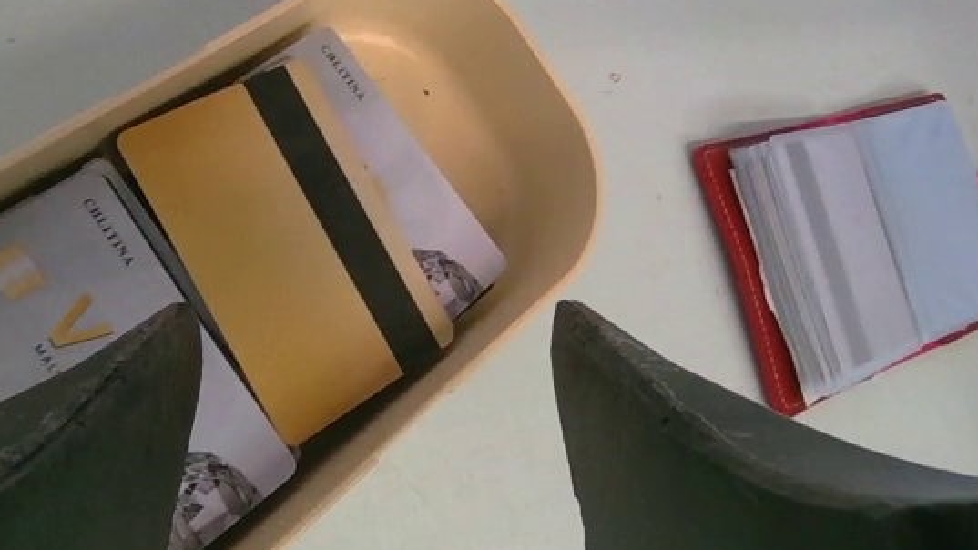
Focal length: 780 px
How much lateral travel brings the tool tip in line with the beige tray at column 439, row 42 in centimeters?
1.9 right
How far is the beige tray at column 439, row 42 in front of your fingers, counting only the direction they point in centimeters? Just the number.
11.5
